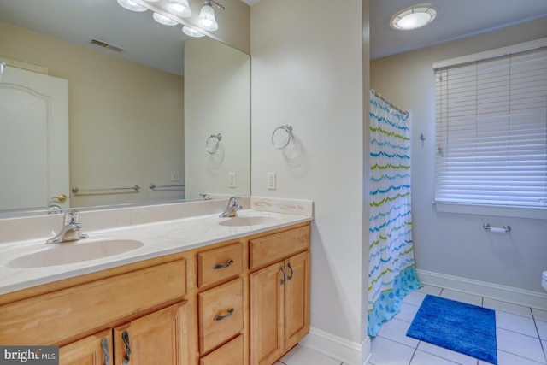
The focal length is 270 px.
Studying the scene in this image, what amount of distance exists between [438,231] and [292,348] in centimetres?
189

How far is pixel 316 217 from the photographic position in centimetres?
178

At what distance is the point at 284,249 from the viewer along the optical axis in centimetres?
158

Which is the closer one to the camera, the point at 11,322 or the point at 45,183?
the point at 11,322

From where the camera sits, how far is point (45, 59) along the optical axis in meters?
1.23

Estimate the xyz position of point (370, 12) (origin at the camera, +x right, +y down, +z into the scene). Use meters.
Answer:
(0.78, -1.36, 2.16)

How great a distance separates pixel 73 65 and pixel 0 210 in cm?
74

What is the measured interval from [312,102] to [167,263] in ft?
4.29

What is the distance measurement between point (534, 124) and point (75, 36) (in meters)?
3.32

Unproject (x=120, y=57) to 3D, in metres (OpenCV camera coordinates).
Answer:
(-0.84, -0.69, 1.48)

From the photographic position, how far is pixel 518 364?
160 cm

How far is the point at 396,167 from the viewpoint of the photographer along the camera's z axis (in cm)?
235

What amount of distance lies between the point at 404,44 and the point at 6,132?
3.12 metres

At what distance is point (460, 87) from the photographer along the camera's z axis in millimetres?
2570

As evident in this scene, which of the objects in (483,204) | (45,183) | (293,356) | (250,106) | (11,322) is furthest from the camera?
(483,204)

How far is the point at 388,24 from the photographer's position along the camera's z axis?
2312mm

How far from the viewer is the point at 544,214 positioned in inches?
87.6

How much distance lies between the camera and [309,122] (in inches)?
70.6

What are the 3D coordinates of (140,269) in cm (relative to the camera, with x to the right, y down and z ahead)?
(-47, 31, 95)

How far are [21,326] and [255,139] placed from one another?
5.36 ft

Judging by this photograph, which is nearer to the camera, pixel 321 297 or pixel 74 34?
pixel 74 34

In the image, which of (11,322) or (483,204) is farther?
(483,204)

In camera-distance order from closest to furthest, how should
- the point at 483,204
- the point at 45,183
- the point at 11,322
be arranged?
the point at 11,322 → the point at 45,183 → the point at 483,204
